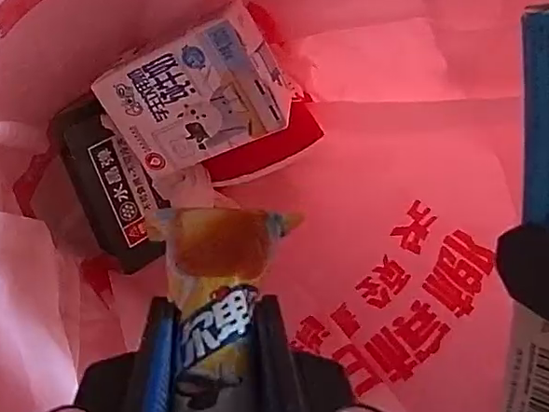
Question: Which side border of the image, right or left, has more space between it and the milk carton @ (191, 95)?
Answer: Right

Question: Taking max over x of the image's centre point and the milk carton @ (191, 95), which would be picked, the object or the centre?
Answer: The centre

